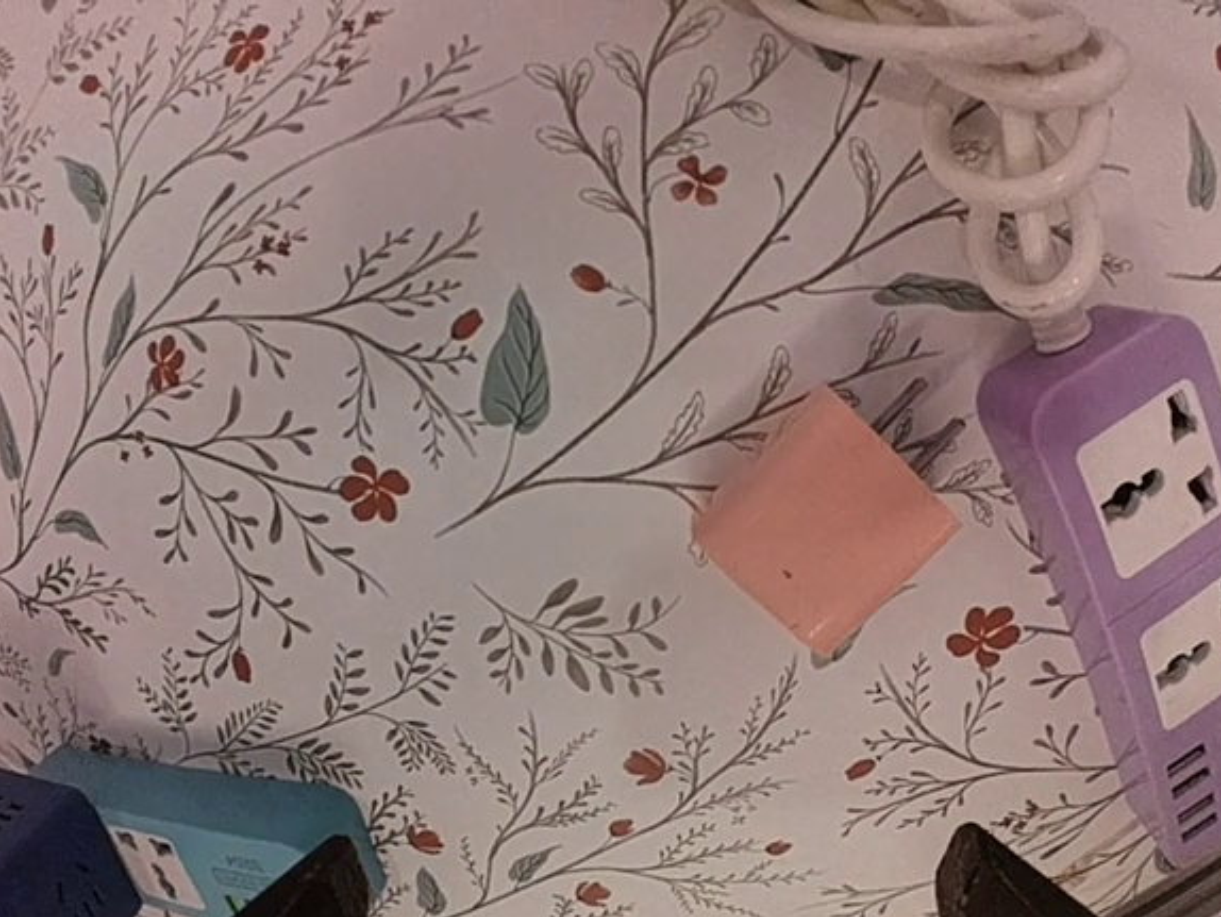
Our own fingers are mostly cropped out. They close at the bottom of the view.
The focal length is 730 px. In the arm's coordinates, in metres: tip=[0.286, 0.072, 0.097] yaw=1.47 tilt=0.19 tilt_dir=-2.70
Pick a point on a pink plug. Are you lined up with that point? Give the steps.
Pink plug: pixel (826, 522)
Going straight down, the gripper lands at: (684, 622)
Error right in the image ≈ 0.030 m
Error up in the image ≈ 0.035 m
Image right, in the arm's axes = (cos(yaw), sin(yaw)) = (cos(1.47), sin(1.47)) = (0.101, 0.995)
Image up, in the arm's axes = (-sin(yaw), cos(yaw)) = (-0.995, 0.101)
Move = error right · image right + error up · image up = 0.030 · (0.101, 0.995) + 0.035 · (-0.995, 0.101) = (-0.032, 0.033) m
New position = tip + move = (0.286, 0.072) + (-0.032, 0.033) = (0.254, 0.105) m
Length of the move = √((-0.032)² + 0.033²) = 0.046 m
Lined up (within 0.02 m)? 0.046 ≥ 0.02, so no
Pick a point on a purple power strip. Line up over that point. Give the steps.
Purple power strip: pixel (1209, 771)
Going straight down, the gripper lands at: (684, 622)
Error right in the image ≈ 0.146 m
Error up in the image ≈ -0.036 m
Image right, in the arm's axes = (cos(yaw), sin(yaw)) = (cos(1.47), sin(1.47)) = (0.101, 0.995)
Image up, in the arm's axes = (-sin(yaw), cos(yaw)) = (-0.995, 0.101)
Move = error right · image right + error up · image up = 0.146 · (0.101, 0.995) + (-0.036) · (-0.995, 0.101) = (0.051, 0.142) m
New position = tip + move = (0.286, 0.072) + (0.051, 0.142) = (0.337, 0.214) m
Length of the move = √(0.051² + 0.142²) = 0.151 m
Lined up already (within 0.02 m)? 0.151 ≥ 0.02, so no
